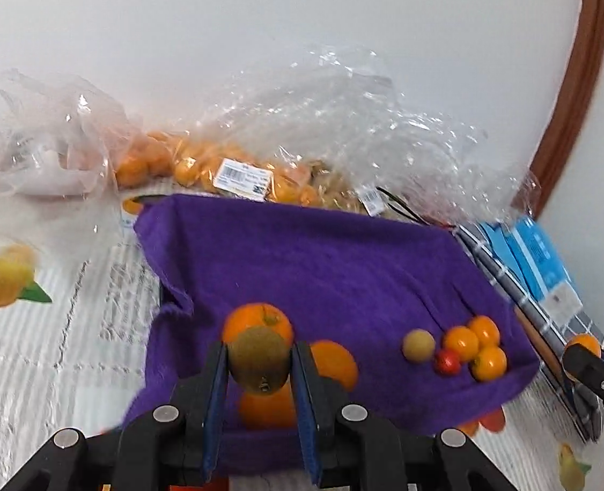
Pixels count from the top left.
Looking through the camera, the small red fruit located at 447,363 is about 9.2 inches away.
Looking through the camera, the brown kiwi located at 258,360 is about 4.2 inches away.
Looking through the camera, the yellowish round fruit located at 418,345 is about 9.2 inches away.
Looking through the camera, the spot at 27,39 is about 9.8 inches away.
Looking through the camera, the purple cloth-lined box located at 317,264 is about 12.0 inches away.
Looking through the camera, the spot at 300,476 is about 6.0 inches away.
